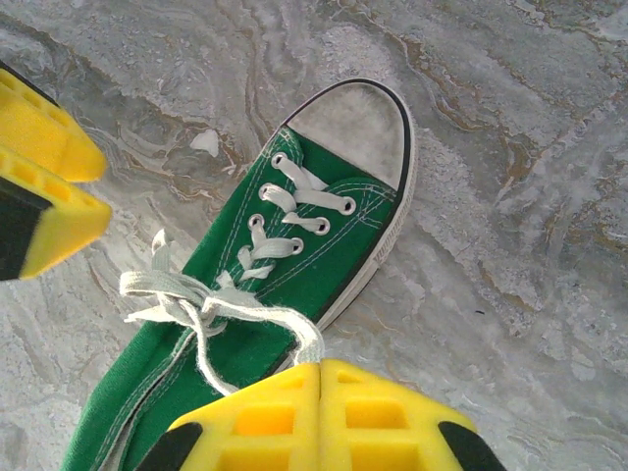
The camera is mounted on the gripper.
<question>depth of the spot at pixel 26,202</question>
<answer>129 mm</answer>
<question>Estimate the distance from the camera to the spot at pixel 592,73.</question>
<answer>240 mm</answer>
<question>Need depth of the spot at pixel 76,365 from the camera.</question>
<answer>227 mm</answer>
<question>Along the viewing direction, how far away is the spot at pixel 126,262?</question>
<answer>242 mm</answer>
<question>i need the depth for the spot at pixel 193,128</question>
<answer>263 mm</answer>
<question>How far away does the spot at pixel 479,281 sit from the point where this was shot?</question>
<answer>215 mm</answer>
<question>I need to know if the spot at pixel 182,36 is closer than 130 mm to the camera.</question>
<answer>no</answer>
